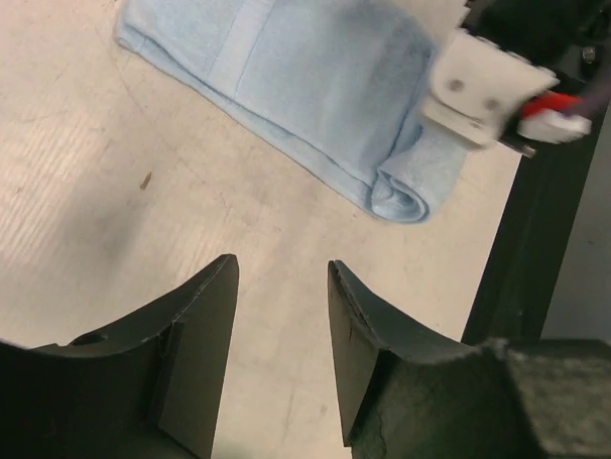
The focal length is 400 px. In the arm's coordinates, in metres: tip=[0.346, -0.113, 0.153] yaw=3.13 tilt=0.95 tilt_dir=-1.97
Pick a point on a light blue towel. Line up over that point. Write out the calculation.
Light blue towel: at (311, 60)
Spot straight below the gripper: (193, 239)
Error right in the image ≈ 0.093 m
Error up in the image ≈ 0.141 m
Image right, in the arm's axes = (cos(yaw), sin(yaw)) = (cos(3.13), sin(3.13)) = (-1.000, 0.012)
Image up, in the arm's axes = (-sin(yaw), cos(yaw)) = (-0.012, -1.000)
Move = error right × image right + error up × image up = 0.093 × (-1.000, 0.012) + 0.141 × (-0.012, -1.000) = (-0.095, -0.140) m
Target = tip + move = (0.346, -0.113) + (-0.095, -0.140) = (0.251, -0.253) m
Distance to move = √((-0.095)² + (-0.140)²) = 0.169 m
Lined up before moving (within 0.02 m)? 0.169 ≥ 0.02, so no
